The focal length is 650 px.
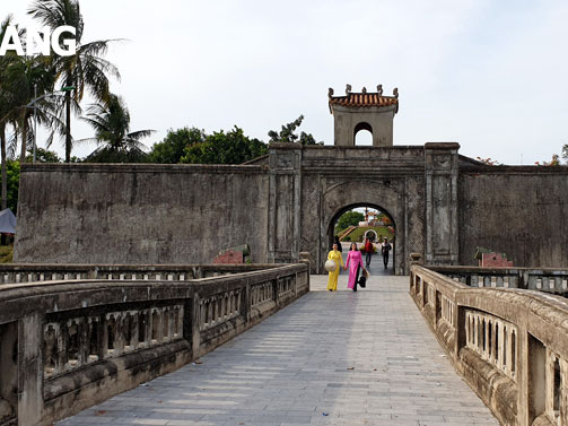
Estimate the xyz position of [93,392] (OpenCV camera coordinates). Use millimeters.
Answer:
(-1492, 1404, 5054)

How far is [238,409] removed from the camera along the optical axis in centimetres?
518

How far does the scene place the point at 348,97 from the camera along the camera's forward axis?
30.2 metres

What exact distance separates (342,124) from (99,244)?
39.3ft

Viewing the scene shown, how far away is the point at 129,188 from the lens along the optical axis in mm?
27349

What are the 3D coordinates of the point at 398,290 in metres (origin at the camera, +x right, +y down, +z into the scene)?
(3.40, 2.32, 19.43)

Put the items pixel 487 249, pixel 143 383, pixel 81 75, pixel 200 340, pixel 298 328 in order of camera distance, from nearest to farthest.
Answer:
1. pixel 143 383
2. pixel 200 340
3. pixel 298 328
4. pixel 487 249
5. pixel 81 75

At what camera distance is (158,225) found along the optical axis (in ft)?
88.9

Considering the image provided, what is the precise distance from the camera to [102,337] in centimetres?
539

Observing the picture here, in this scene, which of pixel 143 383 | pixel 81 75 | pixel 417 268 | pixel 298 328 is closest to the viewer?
pixel 143 383

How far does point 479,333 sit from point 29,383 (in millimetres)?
4265

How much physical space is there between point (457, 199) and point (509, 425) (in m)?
22.6

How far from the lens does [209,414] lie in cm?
500

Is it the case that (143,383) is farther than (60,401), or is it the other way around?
(143,383)

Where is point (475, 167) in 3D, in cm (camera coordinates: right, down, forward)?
(783, -184, 2663)

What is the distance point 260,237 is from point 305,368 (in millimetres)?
19735

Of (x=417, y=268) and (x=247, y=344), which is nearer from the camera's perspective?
(x=247, y=344)

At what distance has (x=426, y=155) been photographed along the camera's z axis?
26.4 meters

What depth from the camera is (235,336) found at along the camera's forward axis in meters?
9.57

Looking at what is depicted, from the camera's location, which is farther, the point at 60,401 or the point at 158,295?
the point at 158,295

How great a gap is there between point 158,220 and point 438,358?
20.4 meters

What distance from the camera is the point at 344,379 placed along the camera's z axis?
662 centimetres

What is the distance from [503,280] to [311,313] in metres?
6.03
